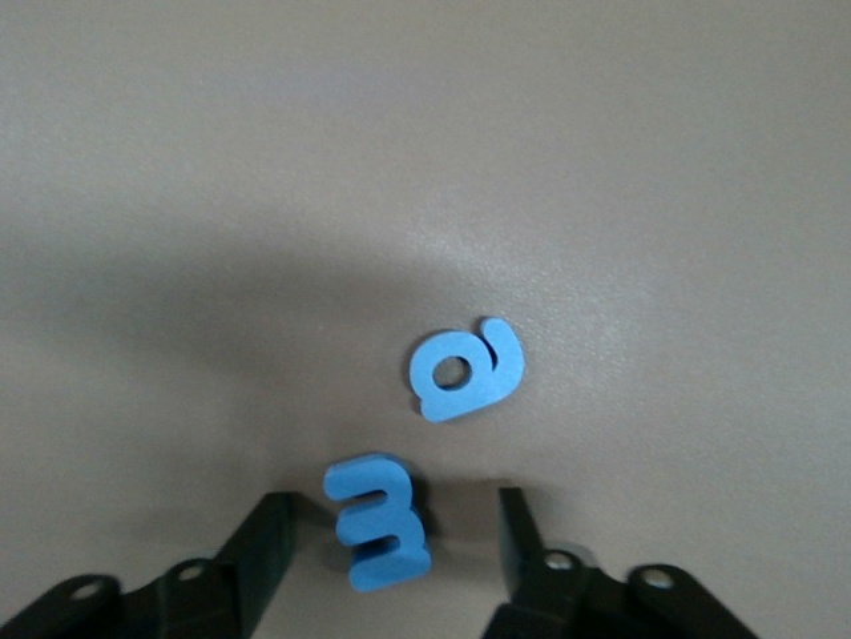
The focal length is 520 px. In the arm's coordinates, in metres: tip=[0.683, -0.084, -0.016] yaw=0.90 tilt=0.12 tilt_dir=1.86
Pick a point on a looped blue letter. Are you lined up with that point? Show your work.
Looped blue letter: pixel (466, 372)
Spot straight below the gripper: (394, 509)
Offset right in the image ≈ 0.022 m
Offset up in the image ≈ 0.045 m
Image right, in the arm's axes = (cos(yaw), sin(yaw)) = (cos(0.90), sin(0.90)) = (0.622, 0.783)
Image up, in the arm's axes = (-sin(yaw), cos(yaw)) = (-0.783, 0.622)
Move = offset right × image right + offset up × image up = 0.022 × (0.622, 0.783) + 0.045 × (-0.783, 0.622) = (-0.022, 0.045) m
Target = tip + move = (0.683, -0.084) + (-0.022, 0.045) = (0.661, -0.039) m
Distance to move = √((-0.022)² + 0.045²) = 0.050 m
Lined up (within 0.02 m)? 0.050 ≥ 0.02, so no
